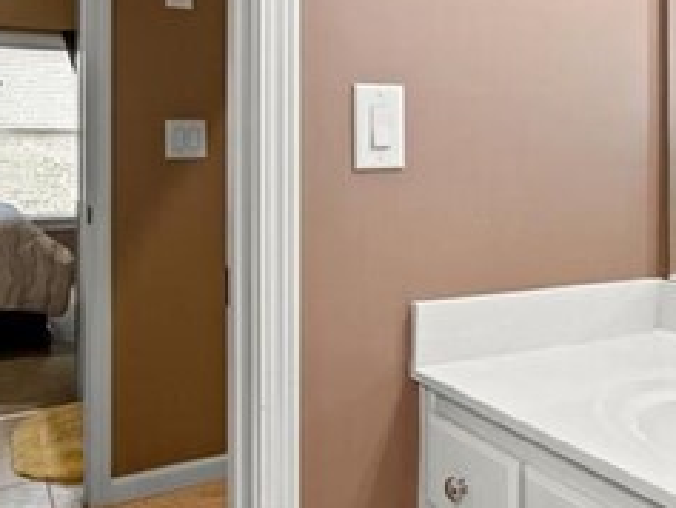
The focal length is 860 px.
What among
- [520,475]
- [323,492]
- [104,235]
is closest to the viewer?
[520,475]

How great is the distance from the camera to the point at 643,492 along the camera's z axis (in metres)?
0.89

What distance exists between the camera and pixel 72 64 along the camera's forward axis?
292 inches

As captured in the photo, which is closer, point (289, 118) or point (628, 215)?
point (289, 118)

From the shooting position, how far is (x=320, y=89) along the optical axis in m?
1.26

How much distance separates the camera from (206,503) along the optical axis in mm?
3076

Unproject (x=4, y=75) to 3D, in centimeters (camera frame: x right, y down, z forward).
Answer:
(-260, -145, 720)

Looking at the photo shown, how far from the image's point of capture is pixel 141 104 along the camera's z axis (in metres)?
3.01

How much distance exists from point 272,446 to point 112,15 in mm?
2033

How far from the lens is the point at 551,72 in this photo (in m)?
1.41

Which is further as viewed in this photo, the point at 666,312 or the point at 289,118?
the point at 666,312

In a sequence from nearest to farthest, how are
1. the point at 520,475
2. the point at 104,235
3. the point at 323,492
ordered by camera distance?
the point at 520,475, the point at 323,492, the point at 104,235

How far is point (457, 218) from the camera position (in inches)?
53.9

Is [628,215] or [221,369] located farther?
[221,369]

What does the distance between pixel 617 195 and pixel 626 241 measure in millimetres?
87

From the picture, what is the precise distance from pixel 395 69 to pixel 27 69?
660 centimetres

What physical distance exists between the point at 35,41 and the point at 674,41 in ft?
21.7

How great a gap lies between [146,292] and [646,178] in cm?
200

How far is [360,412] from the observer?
4.42 feet

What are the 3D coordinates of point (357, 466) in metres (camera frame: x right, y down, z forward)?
(0.04, 0.31, 1.36)

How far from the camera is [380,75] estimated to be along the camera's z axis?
1.29 metres

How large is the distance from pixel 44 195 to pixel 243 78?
6615 millimetres

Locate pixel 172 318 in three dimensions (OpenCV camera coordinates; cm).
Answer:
(-55, 20, 317)
